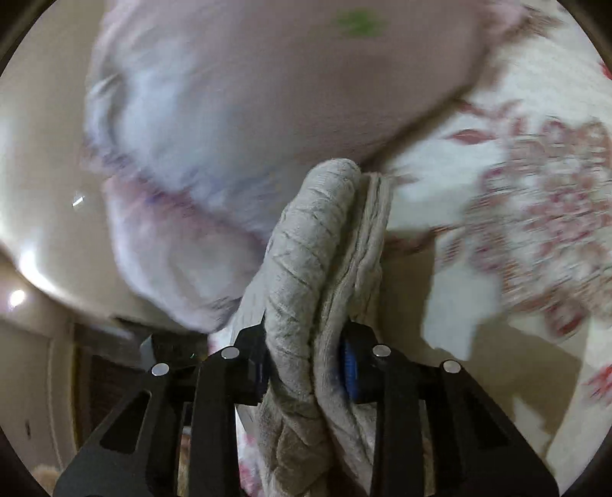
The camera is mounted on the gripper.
the surface at (168, 163) depth value	222 mm.
the surface at (207, 327) range from camera	581 mm.
the surface at (371, 99) depth	140 mm.
the surface at (420, 192) depth	160 mm.
